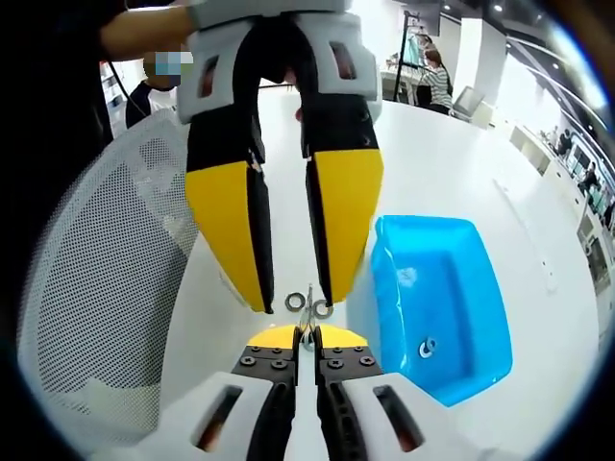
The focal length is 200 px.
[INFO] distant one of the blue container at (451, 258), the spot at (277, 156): The spot at (277, 156)
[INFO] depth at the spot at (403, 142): 0.38 m
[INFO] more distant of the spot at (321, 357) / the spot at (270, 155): The spot at (270, 155)
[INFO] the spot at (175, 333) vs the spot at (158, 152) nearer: The spot at (175, 333)
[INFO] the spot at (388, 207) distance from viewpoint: 0.25 m
